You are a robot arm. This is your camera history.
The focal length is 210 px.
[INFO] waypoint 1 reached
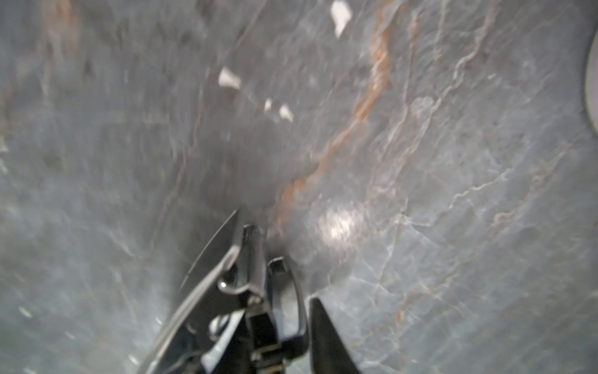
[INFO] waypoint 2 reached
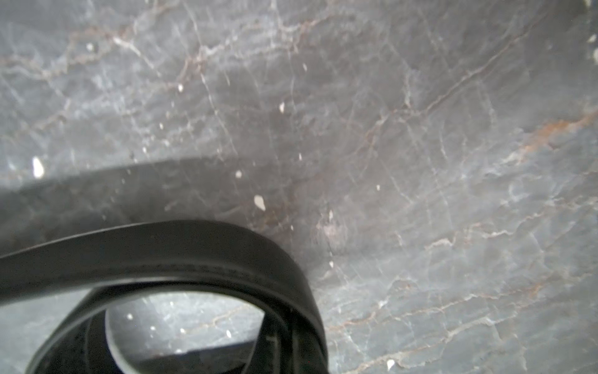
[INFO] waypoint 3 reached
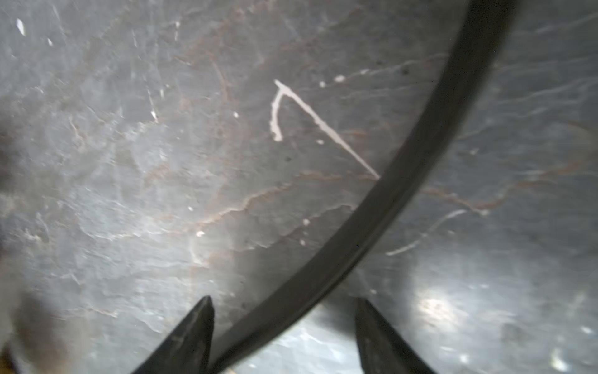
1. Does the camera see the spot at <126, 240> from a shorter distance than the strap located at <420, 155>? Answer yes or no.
No
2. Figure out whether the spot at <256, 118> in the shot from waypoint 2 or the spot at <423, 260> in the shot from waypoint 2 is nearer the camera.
spot at <256, 118> in the shot from waypoint 2
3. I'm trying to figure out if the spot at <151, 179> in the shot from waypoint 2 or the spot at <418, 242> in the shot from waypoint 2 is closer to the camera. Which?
spot at <151, 179> in the shot from waypoint 2
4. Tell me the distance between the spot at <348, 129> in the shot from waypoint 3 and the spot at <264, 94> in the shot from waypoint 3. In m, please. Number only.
0.041
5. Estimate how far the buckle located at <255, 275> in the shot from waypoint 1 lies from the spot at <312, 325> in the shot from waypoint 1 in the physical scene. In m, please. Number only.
0.030
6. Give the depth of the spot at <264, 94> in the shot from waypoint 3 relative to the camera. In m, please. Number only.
0.096
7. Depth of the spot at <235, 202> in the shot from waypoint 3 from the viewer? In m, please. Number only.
0.108
